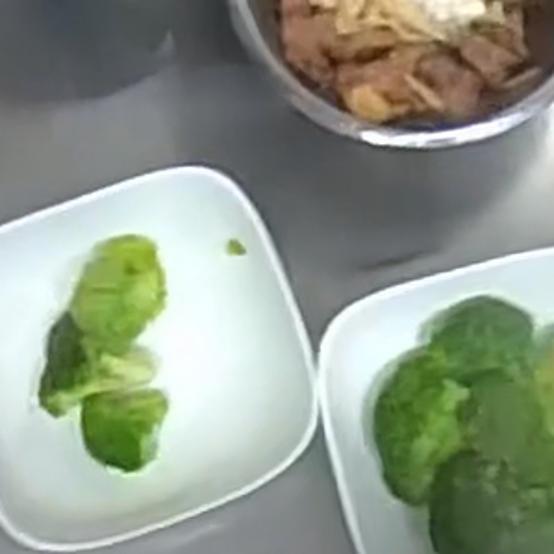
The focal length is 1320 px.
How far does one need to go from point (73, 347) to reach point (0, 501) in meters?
0.070

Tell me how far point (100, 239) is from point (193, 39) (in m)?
0.120

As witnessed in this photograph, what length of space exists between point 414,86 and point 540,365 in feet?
0.477

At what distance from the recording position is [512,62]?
61.8 cm

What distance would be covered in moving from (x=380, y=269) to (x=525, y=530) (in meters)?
0.156

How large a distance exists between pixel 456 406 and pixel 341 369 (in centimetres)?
5.2

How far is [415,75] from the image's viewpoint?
2.020ft

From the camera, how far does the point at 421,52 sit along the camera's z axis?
2.020 feet

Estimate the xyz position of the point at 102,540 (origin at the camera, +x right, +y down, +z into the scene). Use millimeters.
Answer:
(-74, 112, 571)

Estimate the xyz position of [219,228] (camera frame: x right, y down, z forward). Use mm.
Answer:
(-26, -22, 601)

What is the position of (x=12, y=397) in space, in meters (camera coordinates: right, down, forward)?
(-0.116, 0.053, 0.588)

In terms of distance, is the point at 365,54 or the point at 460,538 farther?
the point at 365,54

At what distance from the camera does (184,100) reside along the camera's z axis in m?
0.655

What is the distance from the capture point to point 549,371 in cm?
56.4

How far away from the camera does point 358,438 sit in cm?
57.2

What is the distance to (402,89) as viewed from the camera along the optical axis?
61.3 cm

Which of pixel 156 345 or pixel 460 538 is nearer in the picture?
pixel 460 538

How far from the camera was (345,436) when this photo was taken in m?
0.566

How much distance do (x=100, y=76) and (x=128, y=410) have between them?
0.574ft

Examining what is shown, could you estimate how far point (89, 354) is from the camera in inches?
22.32
